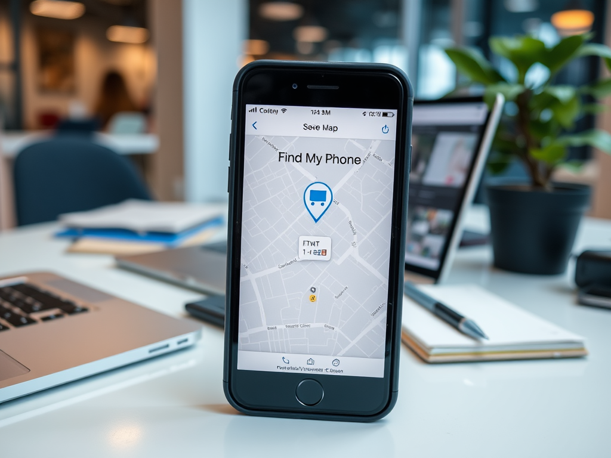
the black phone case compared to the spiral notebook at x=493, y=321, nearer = The black phone case
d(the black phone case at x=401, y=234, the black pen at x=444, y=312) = 9.4 cm
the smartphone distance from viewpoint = 33.5 cm
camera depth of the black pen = 40.8 cm
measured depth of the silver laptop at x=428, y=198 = 53.1 cm
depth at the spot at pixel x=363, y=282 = 33.4 cm
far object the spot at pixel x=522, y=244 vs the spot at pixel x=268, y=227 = The spot at pixel x=522, y=244
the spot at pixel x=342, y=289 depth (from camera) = 33.5 cm
